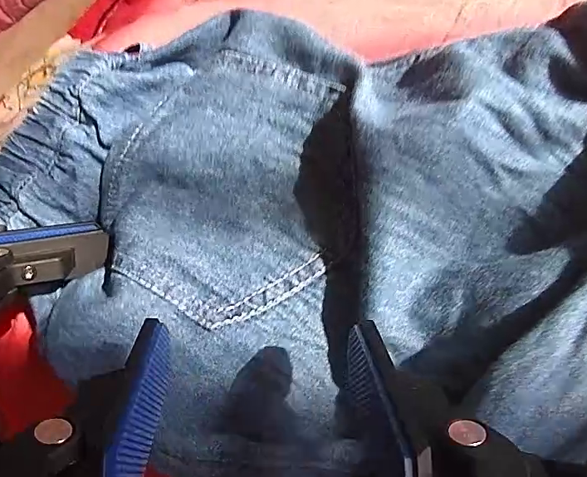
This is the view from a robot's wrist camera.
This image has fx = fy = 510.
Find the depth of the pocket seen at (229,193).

18.7 centimeters, roughly.

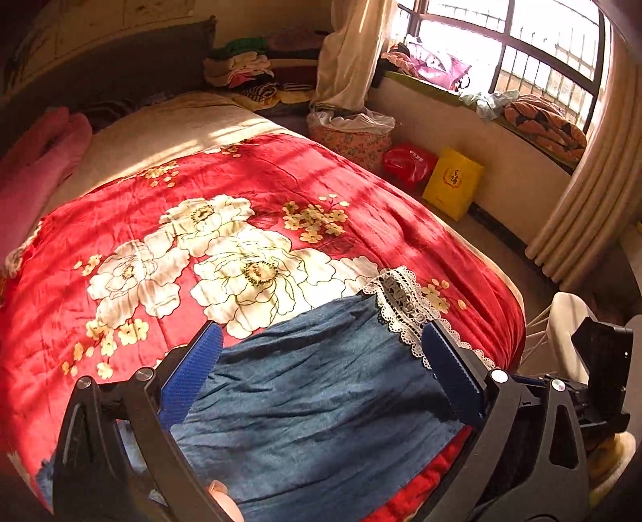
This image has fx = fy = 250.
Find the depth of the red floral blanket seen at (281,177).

47.0 centimeters, roughly.

